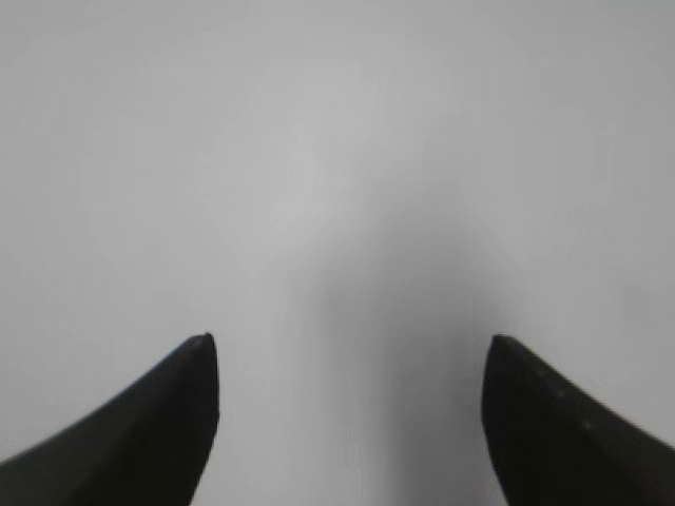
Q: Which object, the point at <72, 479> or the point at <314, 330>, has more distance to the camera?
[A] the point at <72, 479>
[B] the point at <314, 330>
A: B
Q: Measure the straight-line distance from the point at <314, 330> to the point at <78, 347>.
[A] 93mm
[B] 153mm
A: B
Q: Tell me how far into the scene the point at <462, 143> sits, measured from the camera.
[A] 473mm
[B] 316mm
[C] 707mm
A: B
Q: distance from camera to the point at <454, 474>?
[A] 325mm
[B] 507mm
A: A
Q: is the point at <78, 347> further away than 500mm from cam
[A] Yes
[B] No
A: B
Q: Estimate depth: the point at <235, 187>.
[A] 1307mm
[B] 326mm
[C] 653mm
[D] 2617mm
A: B
